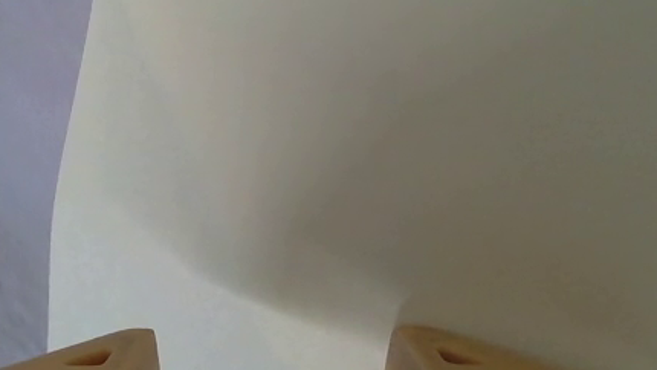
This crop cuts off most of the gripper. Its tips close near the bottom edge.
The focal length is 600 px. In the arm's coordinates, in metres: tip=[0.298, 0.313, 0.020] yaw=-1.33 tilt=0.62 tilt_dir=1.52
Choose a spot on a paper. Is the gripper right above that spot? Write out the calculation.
Paper: pixel (423, 64)
Going straight down, the gripper lands at: (311, 323)
Gap right in the picture ≈ 0.018 m
Gap up in the picture ≈ 0.046 m
Picture right, in the arm's axes = (cos(yaw), sin(yaw)) = (cos(-1.33), sin(-1.33)) = (0.238, -0.971)
Picture up, in the arm's axes = (-sin(yaw), cos(yaw)) = (0.971, 0.238)
Move = gap right × picture right + gap up × picture up = 0.018 × (0.238, -0.971) + 0.046 × (0.971, 0.238) = (0.049, -0.007) m
Goal = tip + move = (0.298, 0.313) + (0.049, -0.007) = (0.347, 0.306) m
Distance to move = √(0.049² + (-0.007)²) = 0.049 m
Lined up (within 0.02 m)? 0.049 ≥ 0.02, so no
